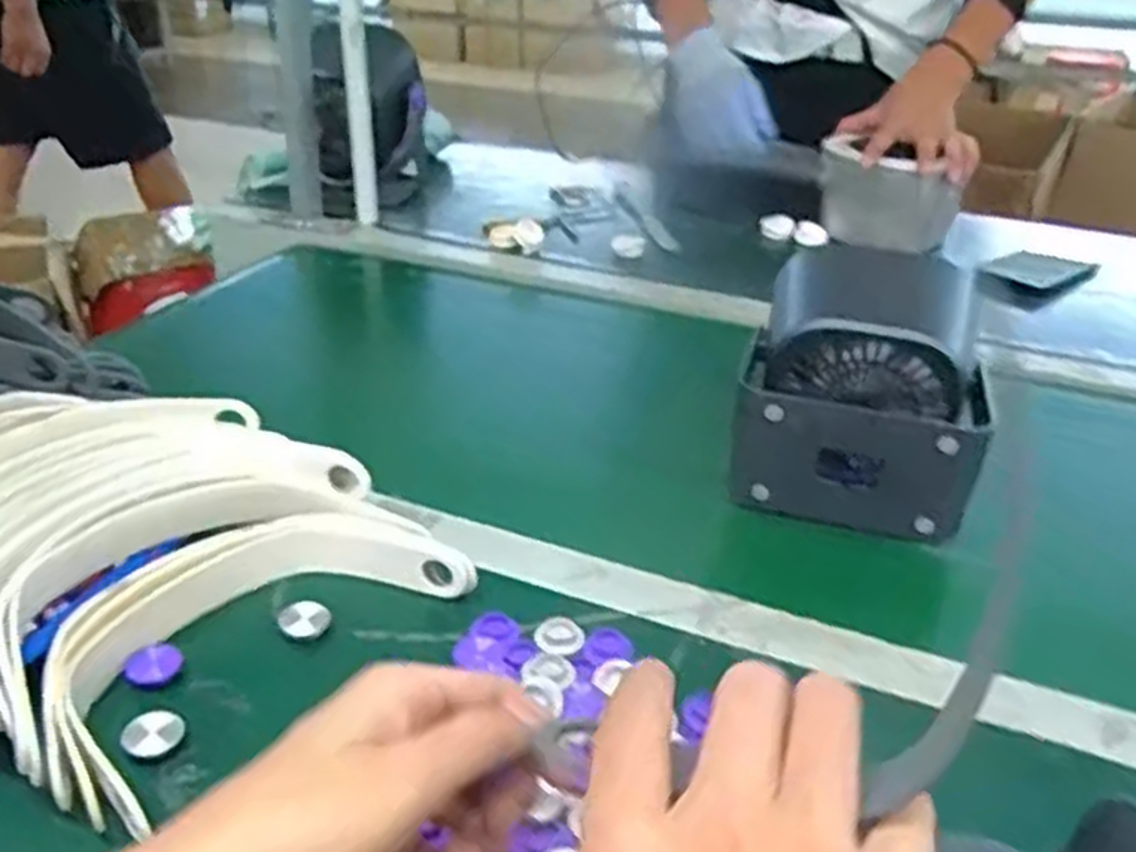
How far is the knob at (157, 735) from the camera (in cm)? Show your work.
Endpoints: (120, 735), (185, 735)
Real span: about 3.0 cm
Span in pixels = 185 - 120 = 65 px
Focal length: about 990 px
Distance = focal length * real span / span in pixels = 990 * 3.0 / 65 = 45.7 cm
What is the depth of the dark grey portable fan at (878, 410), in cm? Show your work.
Endpoints: (865, 247), (865, 533)
Real span: about 18.8 cm
Span in pixels = 533 - 247 = 286 px
Distance = focal length * real span / span in pixels = 990 * 18.8 / 286 = 65.1 cm
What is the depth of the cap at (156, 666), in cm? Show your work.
Endpoints: (123, 666), (183, 666)
Real span: about 2.9 cm
Span in pixels = 183 - 123 = 60 px
Distance = focal length * real span / span in pixels = 990 * 2.9 / 60 = 47.9 cm
